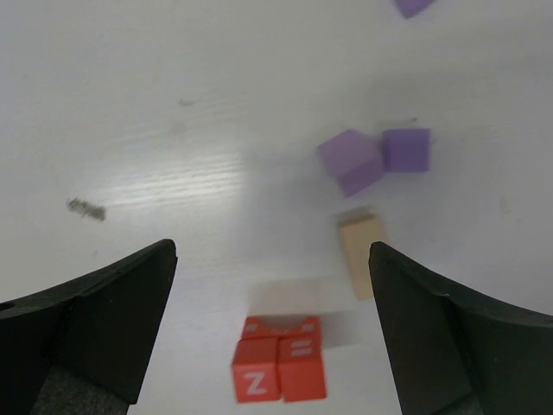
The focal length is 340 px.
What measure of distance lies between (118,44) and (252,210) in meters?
0.156

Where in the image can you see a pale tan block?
[361, 251]

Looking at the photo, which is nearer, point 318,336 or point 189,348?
point 318,336

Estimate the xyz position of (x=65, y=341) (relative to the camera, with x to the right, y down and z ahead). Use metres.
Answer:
(-0.050, 0.031, 0.076)

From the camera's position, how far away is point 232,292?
0.893 ft

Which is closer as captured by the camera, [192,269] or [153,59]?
[153,59]

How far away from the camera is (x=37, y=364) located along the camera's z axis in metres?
0.068

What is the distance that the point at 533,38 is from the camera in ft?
0.773

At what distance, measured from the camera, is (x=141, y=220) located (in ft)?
0.870

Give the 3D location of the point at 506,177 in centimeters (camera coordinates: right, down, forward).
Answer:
(16.7, -2.0, 25.1)

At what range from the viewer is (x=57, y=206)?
265 millimetres

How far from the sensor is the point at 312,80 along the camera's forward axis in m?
0.245

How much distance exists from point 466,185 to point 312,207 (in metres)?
0.117

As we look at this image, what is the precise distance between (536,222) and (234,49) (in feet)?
0.855

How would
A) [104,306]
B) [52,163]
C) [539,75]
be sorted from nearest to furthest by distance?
[104,306], [539,75], [52,163]

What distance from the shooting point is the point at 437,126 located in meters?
0.247

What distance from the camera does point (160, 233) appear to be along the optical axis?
266 mm

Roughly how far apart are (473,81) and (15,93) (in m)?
0.338
